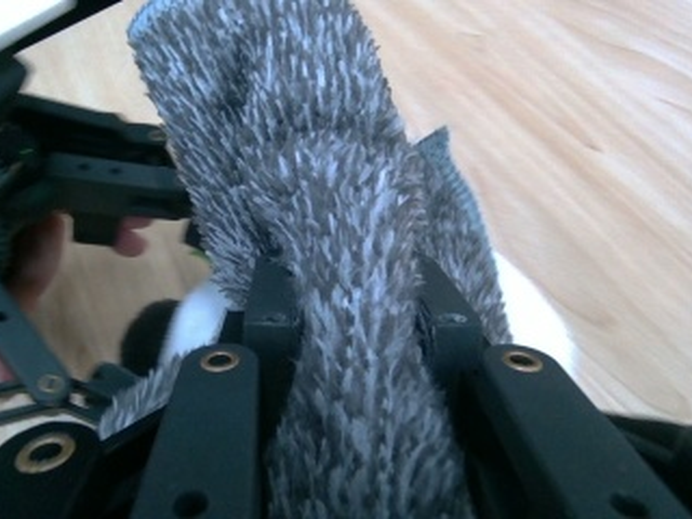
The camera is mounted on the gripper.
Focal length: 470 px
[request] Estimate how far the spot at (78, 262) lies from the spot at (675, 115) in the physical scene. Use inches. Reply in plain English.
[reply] The segment joining the spot at (675, 115) and the spot at (78, 262) has a length of 13.0 inches.
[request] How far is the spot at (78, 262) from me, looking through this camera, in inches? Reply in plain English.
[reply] The estimated depth of the spot at (78, 262) from the camera is 10.0 inches.
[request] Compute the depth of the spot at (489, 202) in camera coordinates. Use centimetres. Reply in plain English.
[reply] The distance from the camera to the spot at (489, 202) is 24.6 centimetres.
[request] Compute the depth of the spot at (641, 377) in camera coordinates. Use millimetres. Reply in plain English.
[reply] The spot at (641, 377) has a depth from the camera of 204 millimetres.
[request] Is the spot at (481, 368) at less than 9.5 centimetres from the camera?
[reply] Yes.
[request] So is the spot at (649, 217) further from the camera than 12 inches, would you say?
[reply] No.
